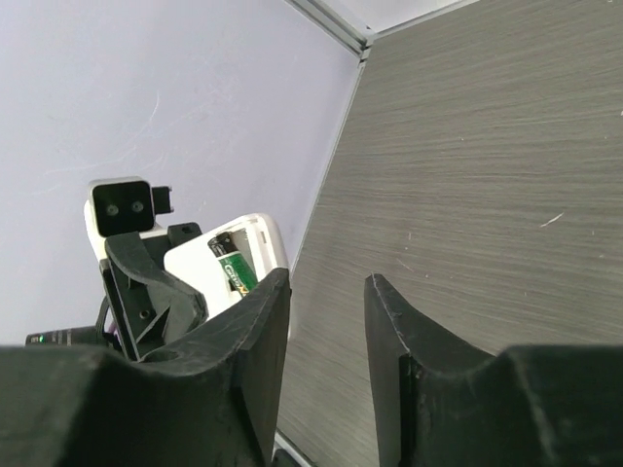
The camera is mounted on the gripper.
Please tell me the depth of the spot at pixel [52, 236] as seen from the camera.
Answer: 62.4 cm
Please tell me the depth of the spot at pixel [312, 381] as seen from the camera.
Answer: 62.3 cm
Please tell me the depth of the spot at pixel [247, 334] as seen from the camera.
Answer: 8.9 cm
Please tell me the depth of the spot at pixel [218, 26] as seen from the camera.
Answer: 71.8 cm
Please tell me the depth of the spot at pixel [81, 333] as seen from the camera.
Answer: 34.2 cm
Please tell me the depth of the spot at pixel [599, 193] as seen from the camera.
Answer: 38.7 cm
